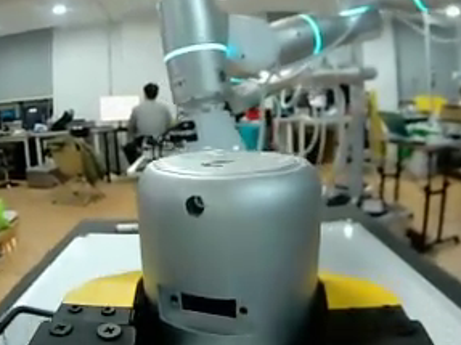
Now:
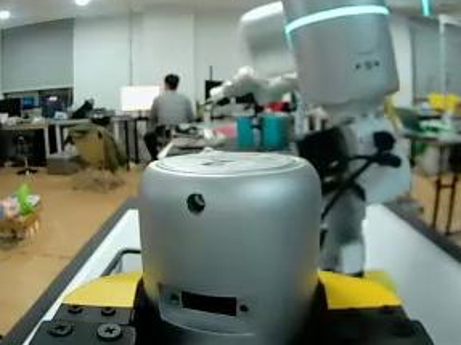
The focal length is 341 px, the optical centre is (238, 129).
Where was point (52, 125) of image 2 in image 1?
[32, 138]
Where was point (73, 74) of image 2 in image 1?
[52, 85]
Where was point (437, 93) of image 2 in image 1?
[423, 95]
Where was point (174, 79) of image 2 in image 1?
[153, 88]
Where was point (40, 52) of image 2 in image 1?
[20, 62]
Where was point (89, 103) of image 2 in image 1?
[68, 114]
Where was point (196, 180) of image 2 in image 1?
moved
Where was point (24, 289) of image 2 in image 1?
hidden
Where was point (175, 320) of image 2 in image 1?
on the gripper
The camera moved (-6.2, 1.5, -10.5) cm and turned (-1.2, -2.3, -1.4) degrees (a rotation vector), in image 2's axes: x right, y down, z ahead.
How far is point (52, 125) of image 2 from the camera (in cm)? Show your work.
Match in image 1: (32, 138)
Lens distortion: too large to triangulate
Estimated depth ≈ 465.8 cm
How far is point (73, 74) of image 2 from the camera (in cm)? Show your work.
Match in image 1: (52, 85)
Lens distortion: too large to triangulate
Estimated depth ≈ 496.6 cm
